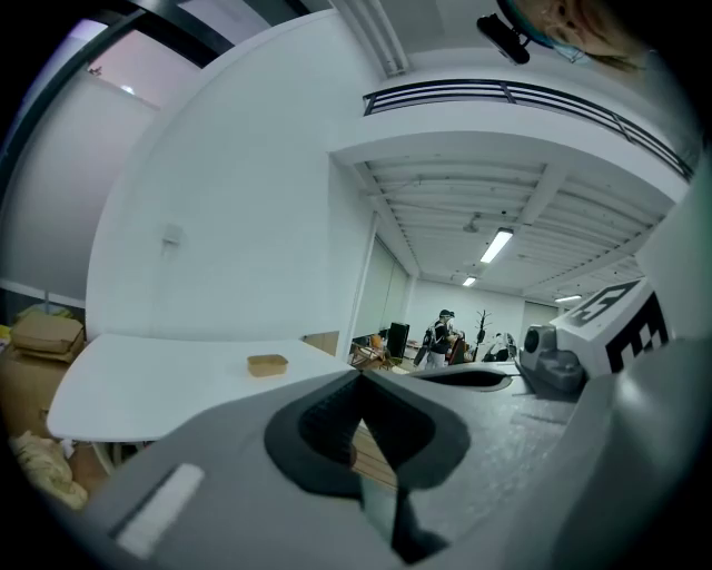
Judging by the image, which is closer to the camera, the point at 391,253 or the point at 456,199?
the point at 456,199

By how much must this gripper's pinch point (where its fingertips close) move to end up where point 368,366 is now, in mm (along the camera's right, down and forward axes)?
(153, 1088, 2135)

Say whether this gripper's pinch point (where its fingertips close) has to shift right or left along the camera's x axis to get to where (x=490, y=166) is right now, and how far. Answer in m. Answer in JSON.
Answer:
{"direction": "right", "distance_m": 1.191}

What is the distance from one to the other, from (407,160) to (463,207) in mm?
947

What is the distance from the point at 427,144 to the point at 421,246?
99.51 inches

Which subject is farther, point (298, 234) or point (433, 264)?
point (433, 264)

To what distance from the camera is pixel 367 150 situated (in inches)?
45.29

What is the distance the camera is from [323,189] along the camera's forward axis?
1.302 metres

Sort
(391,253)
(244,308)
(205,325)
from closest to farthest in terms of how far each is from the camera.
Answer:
(205,325)
(244,308)
(391,253)

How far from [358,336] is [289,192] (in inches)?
92.20

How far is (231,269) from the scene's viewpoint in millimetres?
810

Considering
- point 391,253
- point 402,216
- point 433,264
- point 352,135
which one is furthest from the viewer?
point 433,264

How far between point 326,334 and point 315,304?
38.0 centimetres

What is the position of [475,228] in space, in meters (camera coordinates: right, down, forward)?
(1.328, -0.653, 1.604)

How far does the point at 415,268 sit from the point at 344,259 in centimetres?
332.4

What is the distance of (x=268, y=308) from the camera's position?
1.065m

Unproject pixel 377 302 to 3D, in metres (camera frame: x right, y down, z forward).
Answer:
(0.392, 0.304, 3.219)

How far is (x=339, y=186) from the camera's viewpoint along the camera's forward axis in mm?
1469

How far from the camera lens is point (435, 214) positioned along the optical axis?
6.961 ft

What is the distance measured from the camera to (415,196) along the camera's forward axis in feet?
6.227

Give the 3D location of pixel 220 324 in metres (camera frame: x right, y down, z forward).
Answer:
(-0.775, 0.215, 0.786)

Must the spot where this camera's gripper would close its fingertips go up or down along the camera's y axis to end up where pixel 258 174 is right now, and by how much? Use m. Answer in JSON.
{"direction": "up", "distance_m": 0.728}

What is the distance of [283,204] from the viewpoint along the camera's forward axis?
3.326ft

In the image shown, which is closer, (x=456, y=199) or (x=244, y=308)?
(x=244, y=308)

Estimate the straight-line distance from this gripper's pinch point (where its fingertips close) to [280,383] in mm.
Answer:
637

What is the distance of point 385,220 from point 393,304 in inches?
93.19

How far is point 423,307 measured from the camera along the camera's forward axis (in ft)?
15.696
